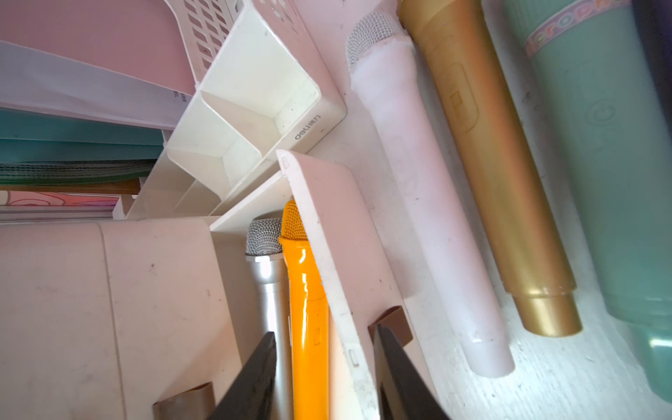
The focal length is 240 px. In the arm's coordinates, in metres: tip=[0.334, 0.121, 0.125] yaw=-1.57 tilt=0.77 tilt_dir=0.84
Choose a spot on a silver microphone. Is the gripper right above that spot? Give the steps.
Silver microphone: at (264, 258)
Spot straight below the gripper: (412, 281)
Gap right in the image ≈ -0.120 m
Gap up in the image ≈ 0.011 m
Image right, in the arm's axes = (cos(yaw), sin(yaw)) = (cos(-1.57), sin(-1.57)) = (0.001, -1.000)
Image up, in the arm's axes = (-sin(yaw), cos(yaw)) = (1.000, 0.001)
Move = gap right × image right + gap up × image up = -0.120 × (0.001, -1.000) + 0.011 × (1.000, 0.001) = (0.011, 0.120) m
Target = tip + move = (0.334, 0.121) + (0.011, 0.120) = (0.345, 0.241) m
Length of the move = √(0.011² + 0.120²) = 0.121 m
Lined up (within 0.02 m)? 0.121 ≥ 0.02, so no
